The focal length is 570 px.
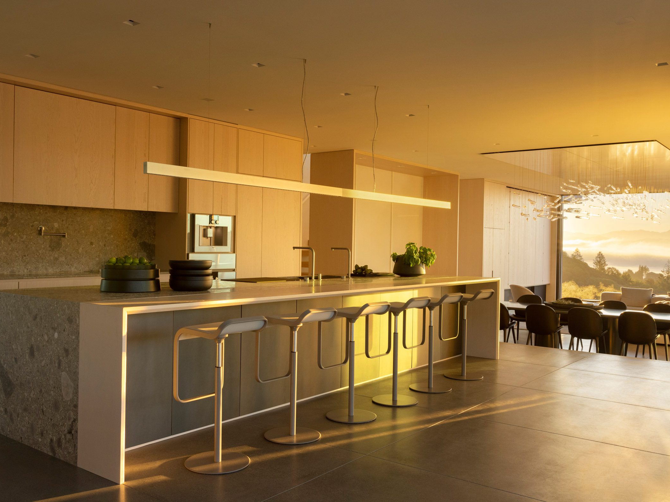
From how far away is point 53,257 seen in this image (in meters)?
5.73

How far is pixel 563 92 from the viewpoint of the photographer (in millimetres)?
5166

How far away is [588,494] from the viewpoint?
8.99 feet

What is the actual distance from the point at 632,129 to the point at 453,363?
11.1 ft

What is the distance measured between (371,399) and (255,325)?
67.9 inches

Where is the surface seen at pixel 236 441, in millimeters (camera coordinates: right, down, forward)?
(-598, 1154, 3430)

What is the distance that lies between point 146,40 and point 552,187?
10.7 m

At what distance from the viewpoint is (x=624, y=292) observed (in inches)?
444

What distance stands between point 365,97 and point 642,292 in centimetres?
824

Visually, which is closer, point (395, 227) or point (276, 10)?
point (276, 10)

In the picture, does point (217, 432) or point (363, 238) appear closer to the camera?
point (217, 432)

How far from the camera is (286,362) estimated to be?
13.9ft

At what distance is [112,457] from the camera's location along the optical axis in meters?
2.78

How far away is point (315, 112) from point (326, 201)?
2.75m

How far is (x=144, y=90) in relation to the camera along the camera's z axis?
17.7ft

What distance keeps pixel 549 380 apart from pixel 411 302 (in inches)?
71.5

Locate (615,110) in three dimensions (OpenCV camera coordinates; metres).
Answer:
(2.81, -1.41, 5.74)

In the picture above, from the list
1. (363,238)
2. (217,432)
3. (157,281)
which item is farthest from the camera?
(363,238)

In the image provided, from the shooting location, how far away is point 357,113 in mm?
6156

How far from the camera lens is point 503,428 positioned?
12.3 ft

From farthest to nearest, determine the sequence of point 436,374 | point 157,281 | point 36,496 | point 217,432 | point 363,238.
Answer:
point 363,238, point 436,374, point 157,281, point 217,432, point 36,496

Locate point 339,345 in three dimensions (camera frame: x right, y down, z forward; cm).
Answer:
(3, 78, 471)

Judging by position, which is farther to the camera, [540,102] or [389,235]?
[389,235]
